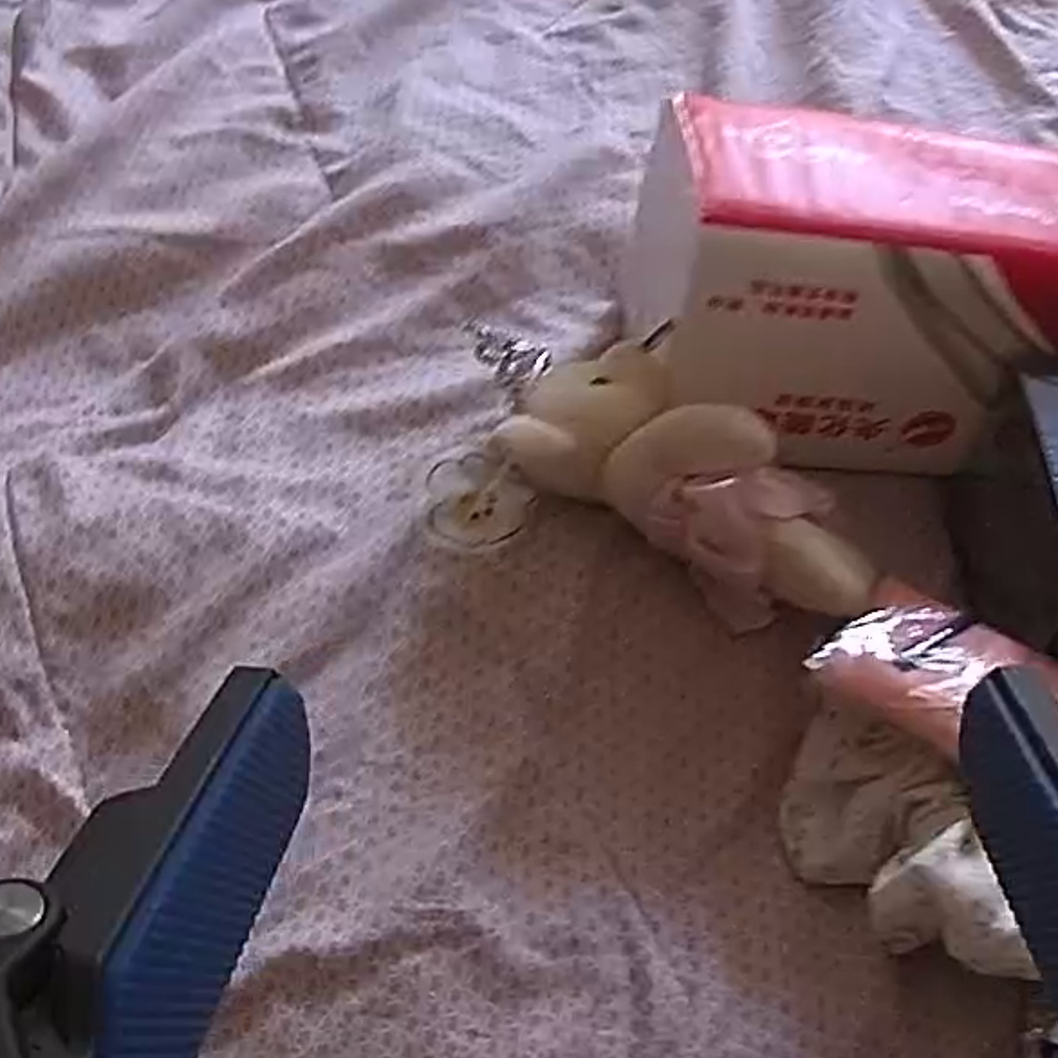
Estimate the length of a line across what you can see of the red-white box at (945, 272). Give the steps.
Actual span ≈ 10.0 cm
Edges: (912, 471), (968, 138)
Span in pixels = √((968 − 912)² + (471 − 138)²) = 338 px
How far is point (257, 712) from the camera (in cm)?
10.7
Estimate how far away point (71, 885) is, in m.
0.076
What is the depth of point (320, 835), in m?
0.225
